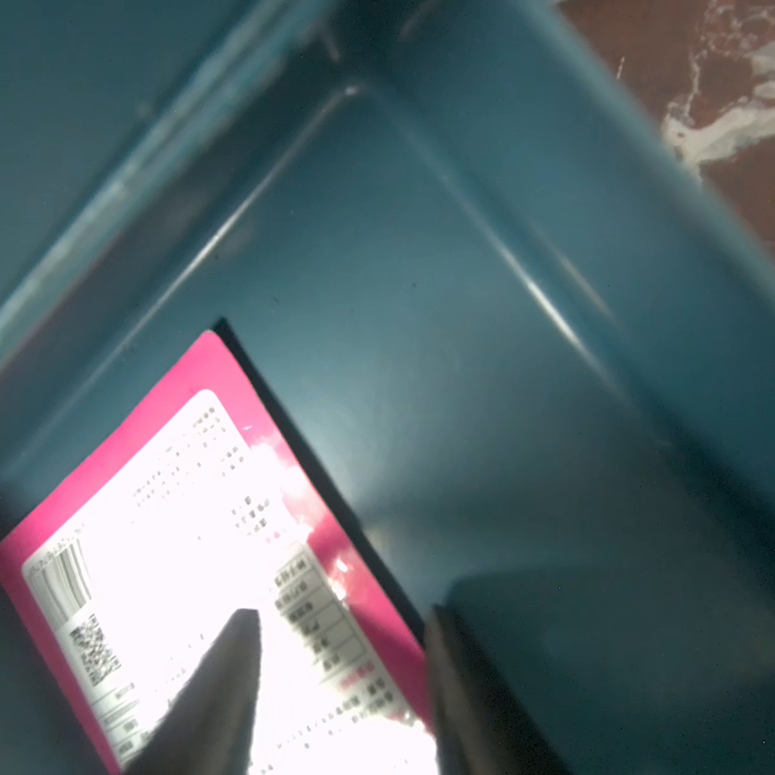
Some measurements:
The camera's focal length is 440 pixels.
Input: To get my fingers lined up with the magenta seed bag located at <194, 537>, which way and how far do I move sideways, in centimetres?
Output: From here, 3.8 cm to the left.
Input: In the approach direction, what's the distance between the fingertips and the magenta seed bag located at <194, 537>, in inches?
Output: I'd say 0.8 in.
